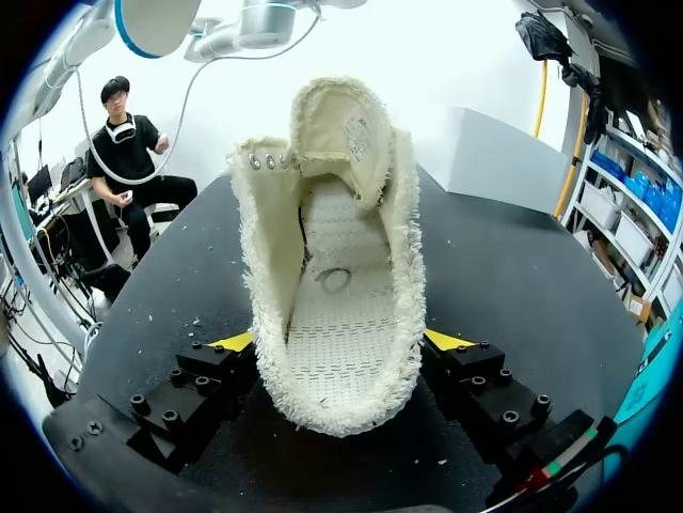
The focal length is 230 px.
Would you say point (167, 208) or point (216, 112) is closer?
point (216, 112)

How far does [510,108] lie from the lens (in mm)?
1073

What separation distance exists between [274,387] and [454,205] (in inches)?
11.95

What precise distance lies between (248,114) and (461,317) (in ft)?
5.468

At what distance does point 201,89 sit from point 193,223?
1645mm

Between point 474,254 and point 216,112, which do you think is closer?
point 474,254

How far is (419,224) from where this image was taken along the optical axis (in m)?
0.234

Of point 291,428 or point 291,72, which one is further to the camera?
point 291,72

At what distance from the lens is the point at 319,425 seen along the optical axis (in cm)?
6.3

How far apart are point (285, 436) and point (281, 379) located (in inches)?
1.63

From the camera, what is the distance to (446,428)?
0.081 meters

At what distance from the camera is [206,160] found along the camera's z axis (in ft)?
4.708

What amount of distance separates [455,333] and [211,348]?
0.138 m

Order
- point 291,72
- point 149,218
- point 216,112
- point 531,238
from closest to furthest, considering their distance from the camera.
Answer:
point 531,238
point 291,72
point 216,112
point 149,218

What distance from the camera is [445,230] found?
22.9 centimetres

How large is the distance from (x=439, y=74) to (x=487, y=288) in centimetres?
159.9

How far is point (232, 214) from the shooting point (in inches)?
9.12

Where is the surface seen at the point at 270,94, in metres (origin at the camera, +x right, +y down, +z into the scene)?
(-0.476, -1.053, 1.167)

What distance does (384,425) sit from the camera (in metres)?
0.086

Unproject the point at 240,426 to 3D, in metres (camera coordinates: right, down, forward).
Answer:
(-0.050, 0.085, 0.078)

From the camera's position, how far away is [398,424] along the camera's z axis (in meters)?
0.086

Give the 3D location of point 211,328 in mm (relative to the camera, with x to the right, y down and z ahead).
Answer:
(-83, 47, 120)

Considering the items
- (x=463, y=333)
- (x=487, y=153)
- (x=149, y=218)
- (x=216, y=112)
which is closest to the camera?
(x=463, y=333)
